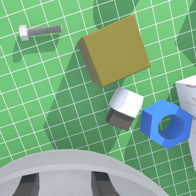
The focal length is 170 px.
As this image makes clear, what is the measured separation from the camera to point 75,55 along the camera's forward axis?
5.37 inches

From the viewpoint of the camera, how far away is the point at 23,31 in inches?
4.56

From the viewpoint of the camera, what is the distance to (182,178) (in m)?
0.181

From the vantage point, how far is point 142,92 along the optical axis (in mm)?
155

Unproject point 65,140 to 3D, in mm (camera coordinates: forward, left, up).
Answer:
(149, 28, -37)

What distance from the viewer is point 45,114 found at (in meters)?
0.140

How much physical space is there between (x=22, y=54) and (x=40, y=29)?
0.024 m

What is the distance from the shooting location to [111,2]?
5.30 inches

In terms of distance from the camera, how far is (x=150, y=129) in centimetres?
14.4

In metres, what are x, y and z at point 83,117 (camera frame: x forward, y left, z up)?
(0.148, 0.013, -0.016)

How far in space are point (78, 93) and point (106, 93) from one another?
0.023 meters

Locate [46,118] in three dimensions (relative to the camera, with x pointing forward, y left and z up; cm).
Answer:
(14.1, 4.3, -1.7)

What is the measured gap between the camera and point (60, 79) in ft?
0.451

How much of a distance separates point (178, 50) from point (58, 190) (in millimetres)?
156

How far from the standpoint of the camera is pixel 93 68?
11.3 centimetres
